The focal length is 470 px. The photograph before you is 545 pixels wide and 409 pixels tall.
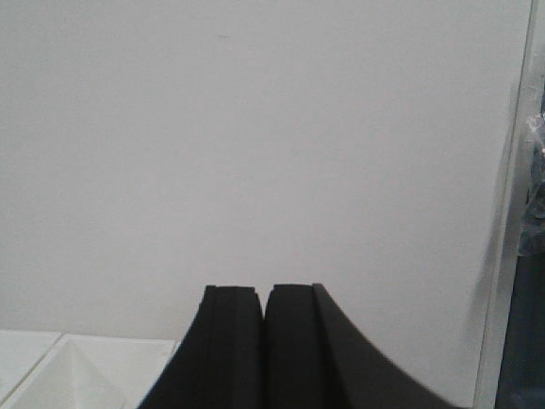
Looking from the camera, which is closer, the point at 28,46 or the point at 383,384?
the point at 383,384

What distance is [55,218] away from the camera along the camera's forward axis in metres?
0.69

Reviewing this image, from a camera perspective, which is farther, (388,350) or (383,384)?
(388,350)

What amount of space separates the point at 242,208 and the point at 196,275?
0.12 metres

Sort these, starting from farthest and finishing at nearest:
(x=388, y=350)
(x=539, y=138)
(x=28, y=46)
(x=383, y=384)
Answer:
(x=388, y=350) > (x=28, y=46) > (x=539, y=138) > (x=383, y=384)

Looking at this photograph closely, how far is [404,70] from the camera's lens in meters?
0.63

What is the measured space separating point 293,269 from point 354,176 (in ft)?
0.53

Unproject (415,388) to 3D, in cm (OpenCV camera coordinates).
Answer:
(2.2, 2.9, 7.5)

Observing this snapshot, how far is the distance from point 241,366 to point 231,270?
0.62 meters

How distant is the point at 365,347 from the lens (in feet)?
0.28

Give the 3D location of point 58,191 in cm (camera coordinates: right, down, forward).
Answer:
(-30.8, -1.8, 67.7)

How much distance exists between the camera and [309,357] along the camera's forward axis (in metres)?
0.09

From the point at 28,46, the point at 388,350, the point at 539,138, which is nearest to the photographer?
the point at 539,138

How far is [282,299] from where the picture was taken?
10.4cm

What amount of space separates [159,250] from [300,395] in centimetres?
63.7

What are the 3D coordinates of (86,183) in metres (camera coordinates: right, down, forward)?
(-0.268, -0.031, 0.673)

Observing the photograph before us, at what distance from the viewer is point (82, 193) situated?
0.68 meters

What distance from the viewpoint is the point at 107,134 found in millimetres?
658

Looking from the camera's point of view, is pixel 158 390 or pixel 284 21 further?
pixel 284 21

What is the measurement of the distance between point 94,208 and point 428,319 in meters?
0.51

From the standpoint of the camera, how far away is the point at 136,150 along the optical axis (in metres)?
0.66

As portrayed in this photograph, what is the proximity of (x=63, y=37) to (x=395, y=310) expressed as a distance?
0.60m

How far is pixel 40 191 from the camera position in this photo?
0.68 meters
